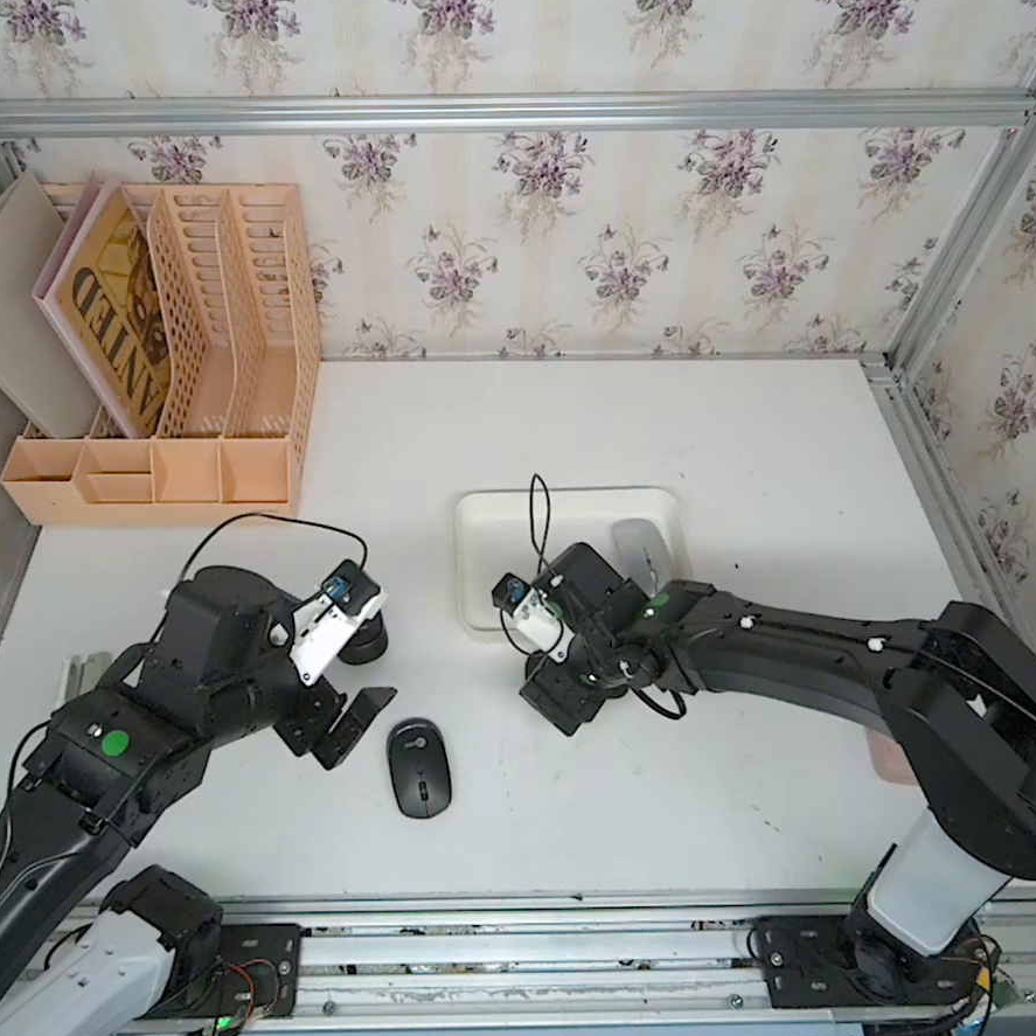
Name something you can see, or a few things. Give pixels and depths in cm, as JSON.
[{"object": "black Lecoo scroll mouse", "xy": [418, 751], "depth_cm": 85.2}, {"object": "peach desk file organizer", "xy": [153, 350], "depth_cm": 106.6}, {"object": "yellow cover book", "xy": [106, 297], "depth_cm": 96.6}]
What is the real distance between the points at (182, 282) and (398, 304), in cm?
29.0
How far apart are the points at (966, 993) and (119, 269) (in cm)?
111.0
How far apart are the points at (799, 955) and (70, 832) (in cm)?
62.6
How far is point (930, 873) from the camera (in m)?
0.566
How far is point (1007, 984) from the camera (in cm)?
72.2
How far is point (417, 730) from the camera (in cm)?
85.5
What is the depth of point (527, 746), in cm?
87.3
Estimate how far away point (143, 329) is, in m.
1.046
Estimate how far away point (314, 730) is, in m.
0.642
